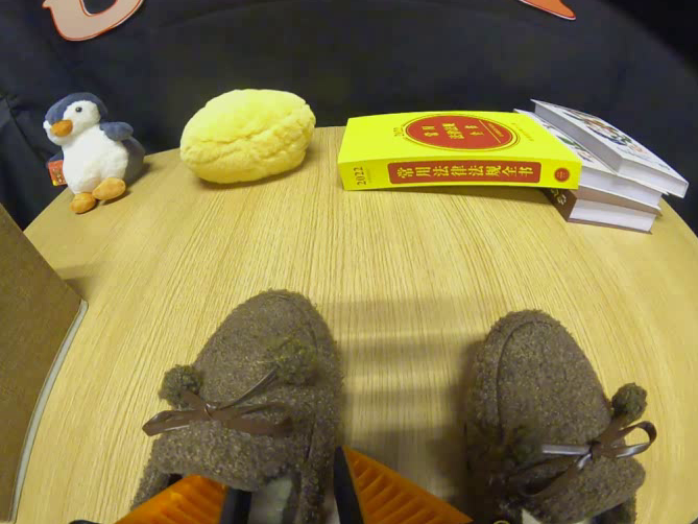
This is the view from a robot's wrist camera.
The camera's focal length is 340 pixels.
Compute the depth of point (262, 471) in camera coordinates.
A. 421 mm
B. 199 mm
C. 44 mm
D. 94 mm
D

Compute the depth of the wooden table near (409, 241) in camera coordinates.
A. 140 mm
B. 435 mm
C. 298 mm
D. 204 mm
C

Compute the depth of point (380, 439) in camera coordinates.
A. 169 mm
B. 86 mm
A

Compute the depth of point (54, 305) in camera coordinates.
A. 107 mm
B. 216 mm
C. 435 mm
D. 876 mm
B

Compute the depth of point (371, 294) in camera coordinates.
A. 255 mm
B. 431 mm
A

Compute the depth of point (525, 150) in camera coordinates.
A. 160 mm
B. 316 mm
B

